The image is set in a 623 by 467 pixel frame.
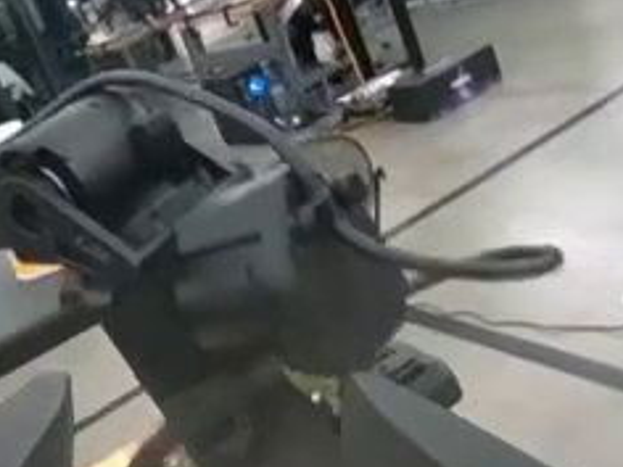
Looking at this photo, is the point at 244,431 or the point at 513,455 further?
the point at 244,431

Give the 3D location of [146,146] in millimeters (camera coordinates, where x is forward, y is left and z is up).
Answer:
(362, 71, 37)

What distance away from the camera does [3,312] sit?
1.116 m

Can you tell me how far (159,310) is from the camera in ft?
1.147

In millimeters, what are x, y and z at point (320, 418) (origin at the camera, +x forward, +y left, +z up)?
(362, -2, -77)

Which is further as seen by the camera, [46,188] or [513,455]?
[46,188]

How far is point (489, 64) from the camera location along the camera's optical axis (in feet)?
16.129

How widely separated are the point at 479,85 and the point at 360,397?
488.9 cm

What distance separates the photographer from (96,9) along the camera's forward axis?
225.54 inches

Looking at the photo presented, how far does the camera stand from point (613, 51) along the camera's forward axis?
4555mm

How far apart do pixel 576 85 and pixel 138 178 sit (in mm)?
4202

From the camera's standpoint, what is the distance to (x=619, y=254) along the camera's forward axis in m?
2.808

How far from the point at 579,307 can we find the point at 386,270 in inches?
94.10

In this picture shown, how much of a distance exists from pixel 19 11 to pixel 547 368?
4522 mm

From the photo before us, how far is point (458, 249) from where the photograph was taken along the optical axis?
3.256 metres

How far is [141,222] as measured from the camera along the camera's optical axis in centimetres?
34.5

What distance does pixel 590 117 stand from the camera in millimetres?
3890

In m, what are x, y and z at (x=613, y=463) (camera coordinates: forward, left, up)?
(2.007, -0.641, -0.503)

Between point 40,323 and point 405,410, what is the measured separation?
1.036 m

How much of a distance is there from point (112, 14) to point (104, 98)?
18.795 ft
